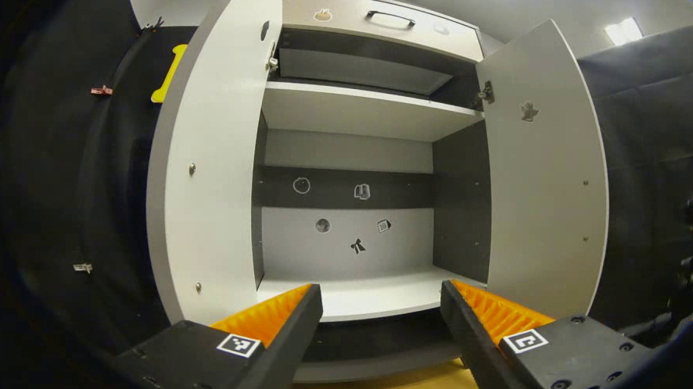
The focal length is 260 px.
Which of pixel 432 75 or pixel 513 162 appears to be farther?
pixel 432 75

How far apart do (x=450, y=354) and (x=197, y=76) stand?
68.5 centimetres

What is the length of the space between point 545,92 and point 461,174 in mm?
319

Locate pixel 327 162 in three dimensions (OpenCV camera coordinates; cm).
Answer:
(-5.2, -9.5, 66.5)

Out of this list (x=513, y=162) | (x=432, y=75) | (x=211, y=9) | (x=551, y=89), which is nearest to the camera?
(x=211, y=9)

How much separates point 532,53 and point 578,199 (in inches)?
12.38

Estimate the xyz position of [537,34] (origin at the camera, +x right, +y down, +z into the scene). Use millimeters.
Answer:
(347, -331, 266)

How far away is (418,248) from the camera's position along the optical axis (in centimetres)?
71.0

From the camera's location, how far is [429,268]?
0.679m

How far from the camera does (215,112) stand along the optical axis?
0.185 metres

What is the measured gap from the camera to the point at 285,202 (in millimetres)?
647

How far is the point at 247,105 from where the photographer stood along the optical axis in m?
0.292

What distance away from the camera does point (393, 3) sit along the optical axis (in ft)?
1.378

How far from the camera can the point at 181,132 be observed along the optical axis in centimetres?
13.1

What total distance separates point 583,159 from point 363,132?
529 millimetres

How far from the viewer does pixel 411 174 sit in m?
0.707

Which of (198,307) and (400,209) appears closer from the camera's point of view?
(198,307)

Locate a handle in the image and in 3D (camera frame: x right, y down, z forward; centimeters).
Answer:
(393, 15), at (9.0, -45.1, 41.4)
